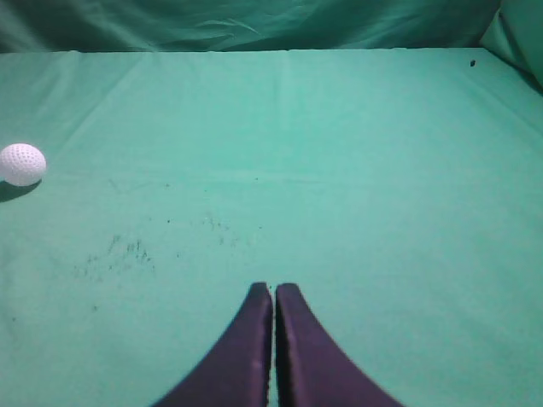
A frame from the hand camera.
How far off is the surface at (452,272) from whoever took this picture? Use centimeters. Digits only.
29.5
which one closer to camera, the surface at (370,357) or the surface at (125,69)?
surface at (370,357)
I wonder if the surface at (19,229) is further away from the camera than the surface at (83,144). True or false?
False.
Let me know the depth of the surface at (476,315). Use centimeters. Digits only.
26.8
So how far away from us is the surface at (515,107) in this picture? Use centimeters. Digits only.
48.2
how far apart the surface at (515,107) and the surface at (19,229)
Use centimeters. Digits only.
52.4
How far is the surface at (125,69) to the surface at (370,357)? Use centimeters. Digits only.
54.7
